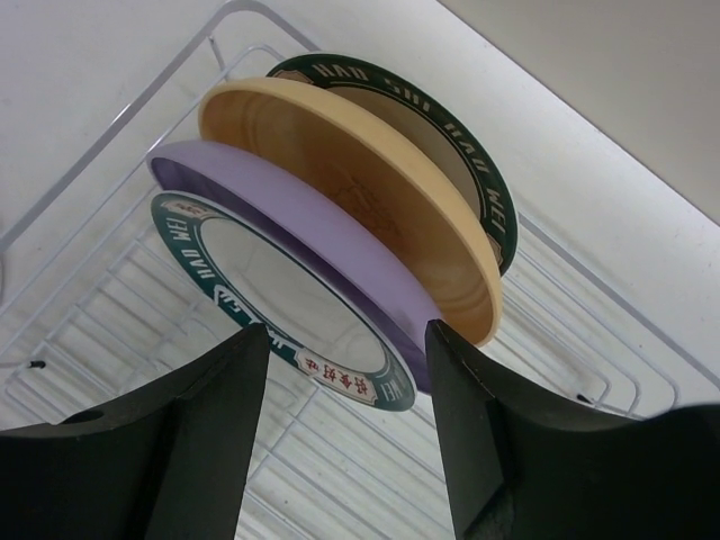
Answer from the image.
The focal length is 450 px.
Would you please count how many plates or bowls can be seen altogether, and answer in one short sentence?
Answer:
There are four plates or bowls in view.
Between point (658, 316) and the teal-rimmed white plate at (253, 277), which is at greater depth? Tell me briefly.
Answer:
Point (658, 316), I'd say.
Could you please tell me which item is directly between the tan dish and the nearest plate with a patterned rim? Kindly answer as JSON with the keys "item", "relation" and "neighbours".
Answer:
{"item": "purple dish", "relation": "between", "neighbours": ["tan dish", "nearest plate with a patterned rim"]}
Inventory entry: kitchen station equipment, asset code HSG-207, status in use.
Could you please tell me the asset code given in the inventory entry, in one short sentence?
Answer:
The asset code is HSG-207.
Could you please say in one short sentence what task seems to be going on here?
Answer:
A gripper seems to be loading dishes into a wire rack or taking them out of it.
